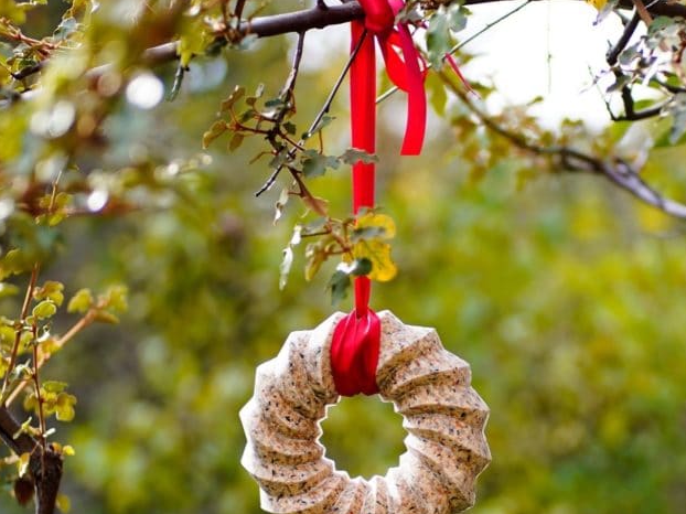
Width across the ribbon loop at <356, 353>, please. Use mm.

38 millimeters.

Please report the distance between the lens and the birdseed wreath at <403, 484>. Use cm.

136.2 centimeters.

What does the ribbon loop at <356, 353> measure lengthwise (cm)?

6.6 centimeters.

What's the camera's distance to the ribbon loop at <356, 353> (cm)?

134.9 centimeters.

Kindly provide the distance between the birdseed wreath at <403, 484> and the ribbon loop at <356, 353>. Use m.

0.109 meters.

